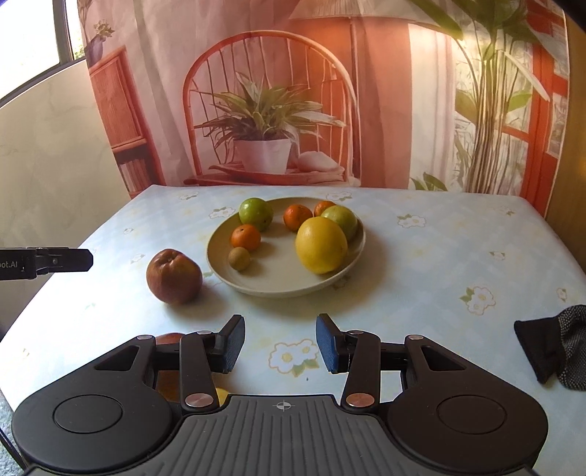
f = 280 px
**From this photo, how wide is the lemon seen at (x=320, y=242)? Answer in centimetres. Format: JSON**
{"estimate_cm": 5.4}

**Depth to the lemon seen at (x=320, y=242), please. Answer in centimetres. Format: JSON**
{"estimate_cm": 27.5}

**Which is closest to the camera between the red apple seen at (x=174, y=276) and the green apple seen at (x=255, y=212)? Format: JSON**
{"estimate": "red apple"}

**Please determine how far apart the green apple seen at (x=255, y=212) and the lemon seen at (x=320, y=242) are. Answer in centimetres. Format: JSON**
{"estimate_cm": 12.5}

